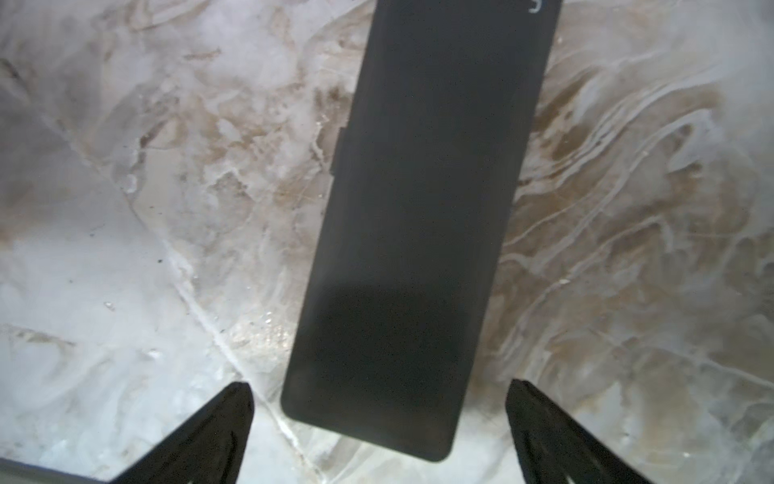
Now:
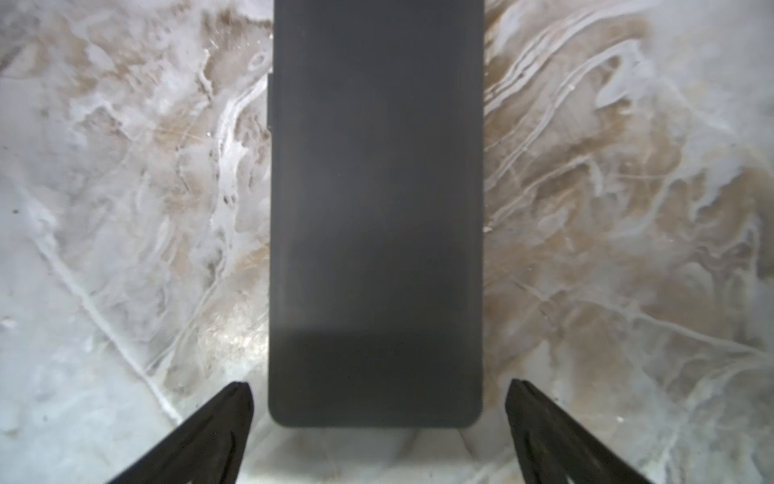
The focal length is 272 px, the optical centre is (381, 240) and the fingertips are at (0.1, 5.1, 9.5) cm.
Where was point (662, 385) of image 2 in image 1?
[727, 425]
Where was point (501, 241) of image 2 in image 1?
[578, 292]
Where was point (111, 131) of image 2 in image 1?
[238, 193]
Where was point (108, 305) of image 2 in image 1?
[235, 341]
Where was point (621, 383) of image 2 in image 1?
[687, 422]
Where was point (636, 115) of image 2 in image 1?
[706, 179]
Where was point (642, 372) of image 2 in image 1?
[708, 412]
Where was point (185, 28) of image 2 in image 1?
[300, 103]
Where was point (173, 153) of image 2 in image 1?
[290, 212]
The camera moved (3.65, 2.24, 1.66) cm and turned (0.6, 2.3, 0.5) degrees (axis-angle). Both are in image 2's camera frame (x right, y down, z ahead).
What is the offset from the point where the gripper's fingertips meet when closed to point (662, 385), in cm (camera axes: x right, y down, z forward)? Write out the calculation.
Match in image 1: (727, 425)
Lens distortion: small
With the camera's turn undone = (727, 425) rotated by (-0.6, -2.3, -0.5) degrees = (704, 417)
Shift in x = 704 - 662 = 42 px
Pixels from centre = 704 - 381 = 323 px
Depth = (focal length · move right - pixels from centre · move ahead) / shift = (272 · 3.65 - 323 · 1.66) / 42 = (992.8 - 536.18) / 42 = 456.62 / 42 = 10.9 cm
Right of the camera ≈ 11.3 cm
Down from the camera ≈ 5.4 cm
From the fingertips = (right, down, depth) - fingertips = (11.3, 5.4, 10.9) - (0.1, 5.1, 9.5) = (11.2, 0.3, 1.4) cm
Between the fingers? no
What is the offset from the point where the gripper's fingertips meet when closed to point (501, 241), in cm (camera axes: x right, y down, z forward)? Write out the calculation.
Match in image 1: (578, 292)
Lens distortion: small
With the camera's turn undone = (578, 292) rotated by (-0.6, -2.3, -0.5) degrees = (563, 292)
Shift in x = 563 - 501 = 62 px
Pixels from centre = 563 - 381 = 182 px
Depth = (focal length · move right - pixels from centre · move ahead) / shift = (272 · 3.65 - 182 · 1.66) / 62 = (992.8 - 302.12) / 62 = 690.68 / 62 = 11.1 cm
Right of the camera = (x - centre x) · depth / focal length = (501 - 381) · 11.1 / 272 = 4.9 cm
Down from the camera = (y - centre y) · depth / focal length = (241 - 240) · 11.1 / 272 = 0.0 cm
From the fingertips = (right, down, depth) - fingertips = (4.9, 0.0, 11.1) - (0.1, 5.1, 9.5) = (4.8, -5.1, 1.6) cm
Between the fingers? no
